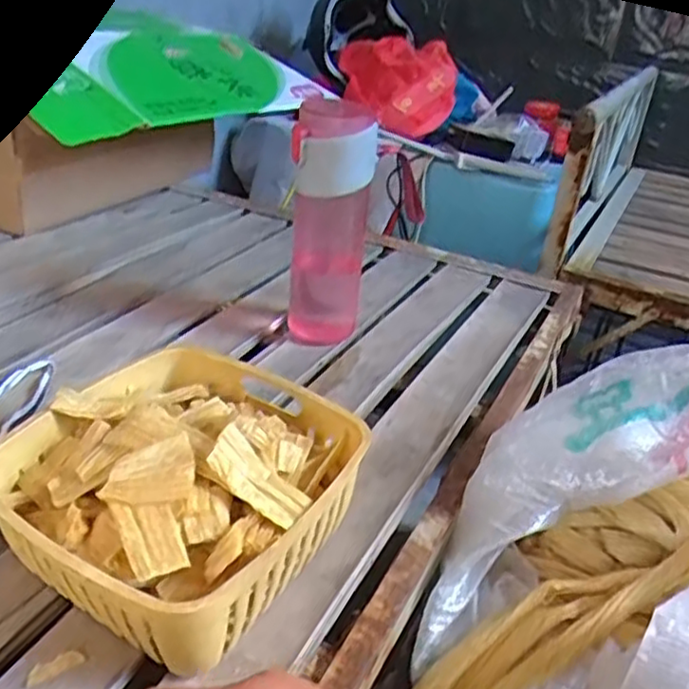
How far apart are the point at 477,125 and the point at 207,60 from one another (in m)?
0.653

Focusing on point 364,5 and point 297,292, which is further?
point 364,5

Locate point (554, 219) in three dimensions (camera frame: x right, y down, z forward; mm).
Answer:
(302, -179, 1013)

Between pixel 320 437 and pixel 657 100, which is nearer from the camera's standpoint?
pixel 320 437

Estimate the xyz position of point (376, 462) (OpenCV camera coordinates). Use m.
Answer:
(0.024, 0.091, 0.542)

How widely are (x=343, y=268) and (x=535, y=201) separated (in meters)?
0.697

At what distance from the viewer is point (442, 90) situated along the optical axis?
1366mm

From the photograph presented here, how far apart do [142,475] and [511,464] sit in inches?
10.00

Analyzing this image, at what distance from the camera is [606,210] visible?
1.381 metres

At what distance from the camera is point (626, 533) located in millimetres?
525

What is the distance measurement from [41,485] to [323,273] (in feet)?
1.113

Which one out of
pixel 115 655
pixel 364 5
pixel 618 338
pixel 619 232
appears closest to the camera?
pixel 115 655

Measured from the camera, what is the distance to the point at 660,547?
1.672ft

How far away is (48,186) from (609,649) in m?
0.754

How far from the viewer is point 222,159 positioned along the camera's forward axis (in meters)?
1.516

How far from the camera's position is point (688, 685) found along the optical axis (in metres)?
0.326

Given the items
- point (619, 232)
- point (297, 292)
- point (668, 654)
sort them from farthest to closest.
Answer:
point (619, 232)
point (297, 292)
point (668, 654)

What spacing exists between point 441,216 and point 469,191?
0.097m

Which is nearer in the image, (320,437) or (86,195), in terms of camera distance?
(320,437)

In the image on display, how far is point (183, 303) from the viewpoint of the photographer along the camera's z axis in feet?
2.440

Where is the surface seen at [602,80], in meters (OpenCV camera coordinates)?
(0.511, -0.524, 1.398)

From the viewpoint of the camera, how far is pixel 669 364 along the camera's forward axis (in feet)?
1.689

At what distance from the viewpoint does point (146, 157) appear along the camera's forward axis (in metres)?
0.963
